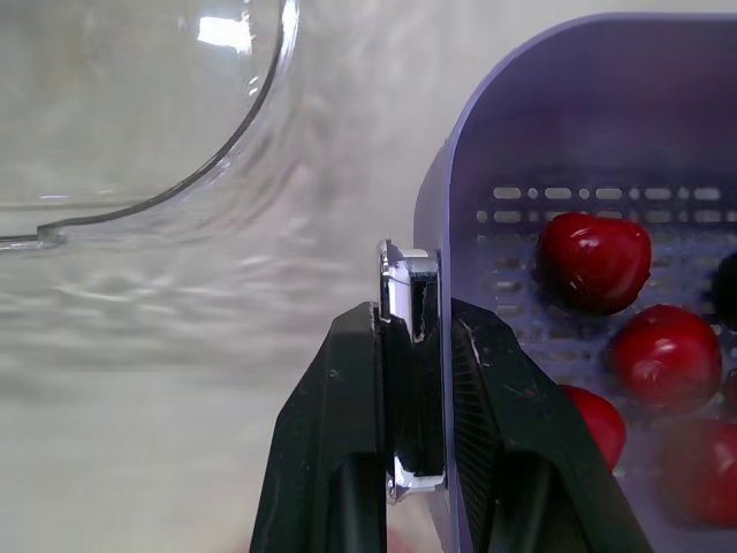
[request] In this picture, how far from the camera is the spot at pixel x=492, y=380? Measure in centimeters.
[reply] 6.7 centimeters
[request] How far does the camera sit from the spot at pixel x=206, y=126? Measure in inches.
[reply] 6.0 inches
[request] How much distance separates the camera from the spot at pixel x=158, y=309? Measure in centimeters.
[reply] 15.4 centimeters
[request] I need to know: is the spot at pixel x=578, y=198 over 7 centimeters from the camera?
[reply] yes
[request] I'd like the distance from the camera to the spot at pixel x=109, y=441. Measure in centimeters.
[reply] 15.3 centimeters
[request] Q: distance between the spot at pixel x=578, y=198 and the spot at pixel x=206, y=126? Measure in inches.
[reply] 5.0 inches
